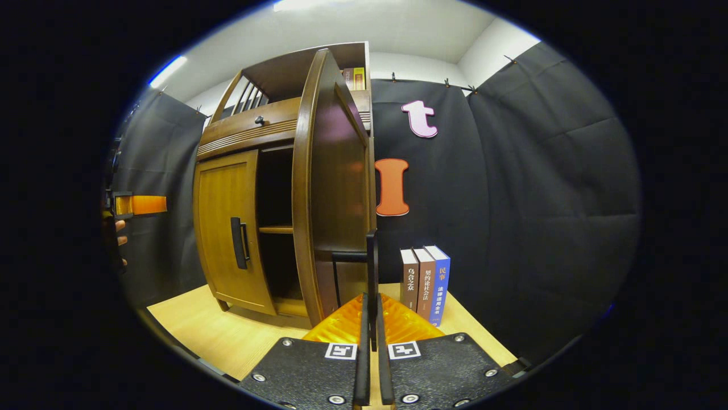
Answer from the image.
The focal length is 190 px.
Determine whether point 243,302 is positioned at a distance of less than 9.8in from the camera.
No.
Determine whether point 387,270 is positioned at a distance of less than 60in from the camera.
Yes.
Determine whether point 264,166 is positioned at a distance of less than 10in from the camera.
No.
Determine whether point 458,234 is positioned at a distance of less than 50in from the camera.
Yes.
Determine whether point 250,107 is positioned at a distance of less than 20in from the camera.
No.
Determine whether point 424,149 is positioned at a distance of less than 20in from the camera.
No.
